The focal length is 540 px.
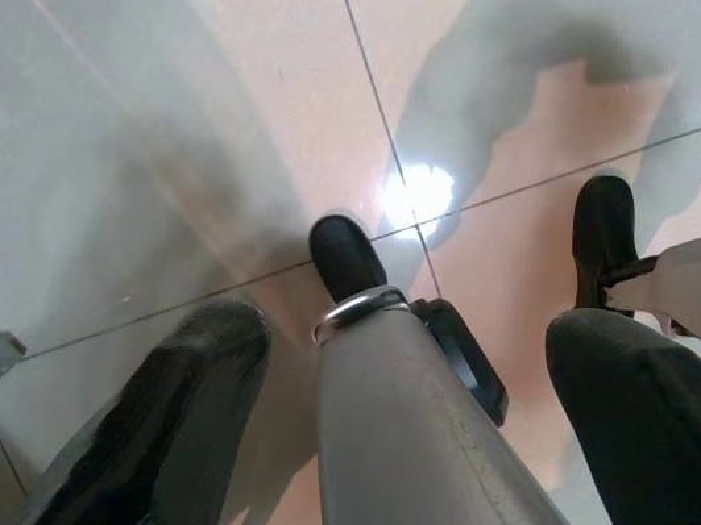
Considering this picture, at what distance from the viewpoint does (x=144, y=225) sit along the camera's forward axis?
59.7 cm

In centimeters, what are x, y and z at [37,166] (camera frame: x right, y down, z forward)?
(-34.0, -10.4, 58.3)

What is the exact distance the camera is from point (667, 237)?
2.064ft

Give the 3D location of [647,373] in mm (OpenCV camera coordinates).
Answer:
(42, 16, 73)

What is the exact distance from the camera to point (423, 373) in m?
0.191

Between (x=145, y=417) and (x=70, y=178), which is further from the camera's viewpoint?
(x=70, y=178)

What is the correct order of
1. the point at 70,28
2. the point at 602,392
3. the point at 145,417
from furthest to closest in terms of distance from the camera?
the point at 70,28 > the point at 602,392 > the point at 145,417

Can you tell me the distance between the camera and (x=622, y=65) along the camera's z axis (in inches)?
23.63

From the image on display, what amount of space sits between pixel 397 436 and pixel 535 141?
535 mm

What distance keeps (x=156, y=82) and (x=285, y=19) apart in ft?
0.506

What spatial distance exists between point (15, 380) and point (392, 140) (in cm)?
53.4

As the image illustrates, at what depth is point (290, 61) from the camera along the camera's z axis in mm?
581

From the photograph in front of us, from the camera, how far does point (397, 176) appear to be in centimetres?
61.4

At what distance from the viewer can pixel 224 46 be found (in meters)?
0.572

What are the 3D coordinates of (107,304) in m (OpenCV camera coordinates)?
(-0.279, 0.049, 0.612)

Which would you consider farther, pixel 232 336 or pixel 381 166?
pixel 381 166

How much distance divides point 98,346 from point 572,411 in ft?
2.101

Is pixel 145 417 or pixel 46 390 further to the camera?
pixel 46 390

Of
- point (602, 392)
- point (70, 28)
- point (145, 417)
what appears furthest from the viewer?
point (70, 28)

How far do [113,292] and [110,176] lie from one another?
131 mm

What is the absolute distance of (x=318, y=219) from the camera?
0.619 meters

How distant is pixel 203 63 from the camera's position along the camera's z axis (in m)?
0.574

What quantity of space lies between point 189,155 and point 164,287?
155 mm
